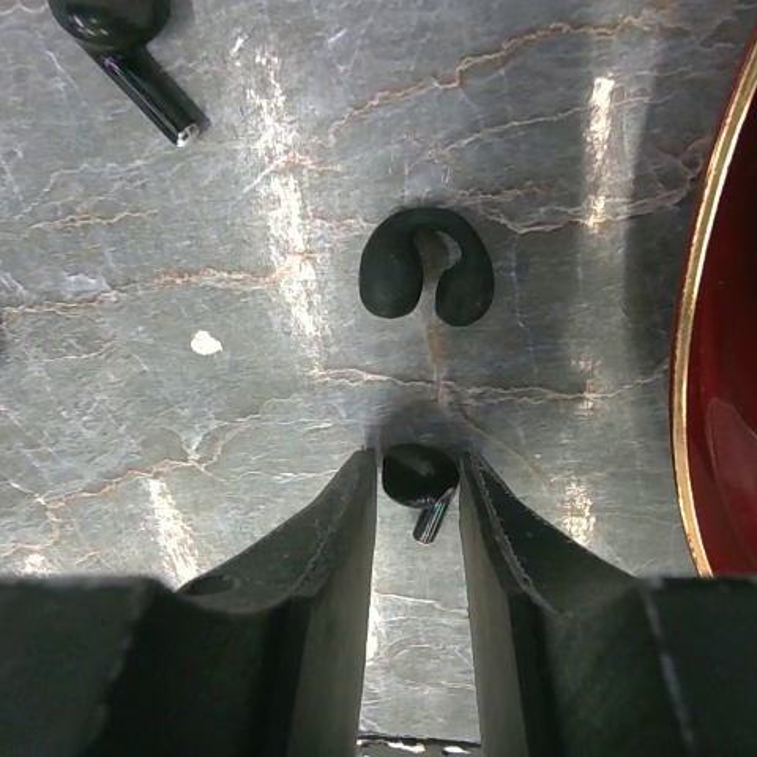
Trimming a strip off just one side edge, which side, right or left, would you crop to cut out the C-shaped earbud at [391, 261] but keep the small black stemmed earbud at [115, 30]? Right.
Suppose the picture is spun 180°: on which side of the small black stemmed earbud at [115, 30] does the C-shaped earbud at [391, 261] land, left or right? Left.
